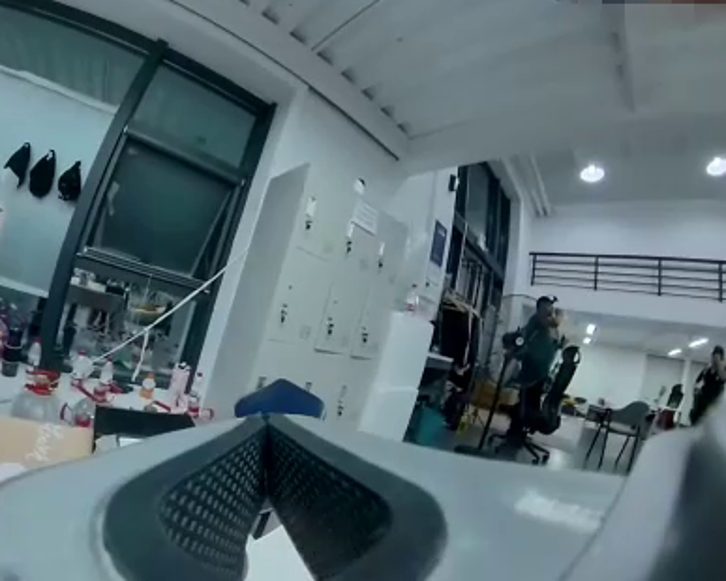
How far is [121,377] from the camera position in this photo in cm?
125.3

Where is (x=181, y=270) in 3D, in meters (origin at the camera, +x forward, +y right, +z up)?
(1.717, -1.269, 0.136)

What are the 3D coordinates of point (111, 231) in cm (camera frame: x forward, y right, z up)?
(130.2, -155.9, 38.0)

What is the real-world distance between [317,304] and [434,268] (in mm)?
2104

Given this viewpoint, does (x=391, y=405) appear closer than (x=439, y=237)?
Yes

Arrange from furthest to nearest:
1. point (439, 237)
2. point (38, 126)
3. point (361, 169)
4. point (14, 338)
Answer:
point (439, 237) > point (361, 169) > point (38, 126) > point (14, 338)

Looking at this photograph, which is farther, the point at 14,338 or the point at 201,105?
the point at 201,105

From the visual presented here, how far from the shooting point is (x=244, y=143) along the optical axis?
6.196 feet

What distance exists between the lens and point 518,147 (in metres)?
2.02

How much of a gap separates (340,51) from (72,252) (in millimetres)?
2196

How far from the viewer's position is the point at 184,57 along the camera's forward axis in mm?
1325

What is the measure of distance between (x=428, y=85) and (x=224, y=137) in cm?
159.5

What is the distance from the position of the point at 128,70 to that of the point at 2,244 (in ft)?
4.59

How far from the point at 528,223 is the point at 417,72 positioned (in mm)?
6265

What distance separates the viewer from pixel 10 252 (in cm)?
74.5

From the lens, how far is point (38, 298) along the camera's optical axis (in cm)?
91.4

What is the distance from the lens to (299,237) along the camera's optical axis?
1.30 meters

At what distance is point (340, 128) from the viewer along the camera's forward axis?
6.770ft

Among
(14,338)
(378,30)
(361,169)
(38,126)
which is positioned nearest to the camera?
(14,338)

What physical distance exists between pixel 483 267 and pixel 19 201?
6.20m

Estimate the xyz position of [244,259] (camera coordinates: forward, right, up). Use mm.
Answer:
(1533, -674, 181)

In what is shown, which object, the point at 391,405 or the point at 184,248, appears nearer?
the point at 184,248

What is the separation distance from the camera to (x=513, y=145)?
204.5 cm
